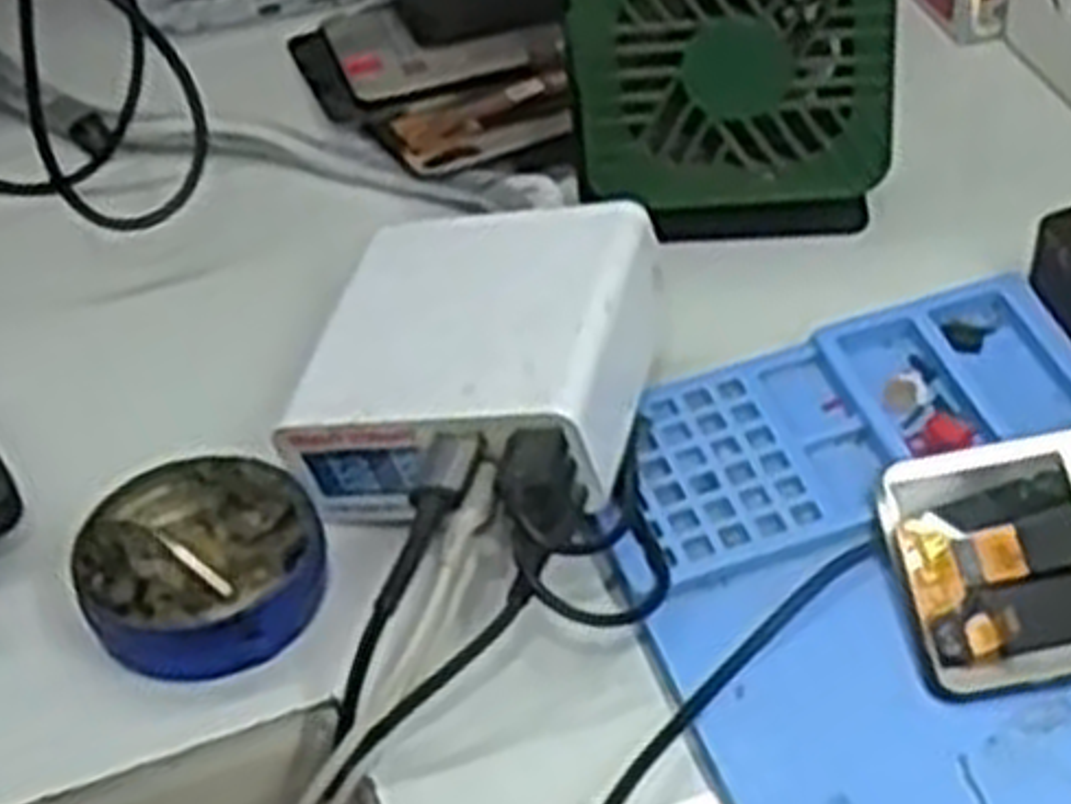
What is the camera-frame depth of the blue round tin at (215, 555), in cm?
46.0
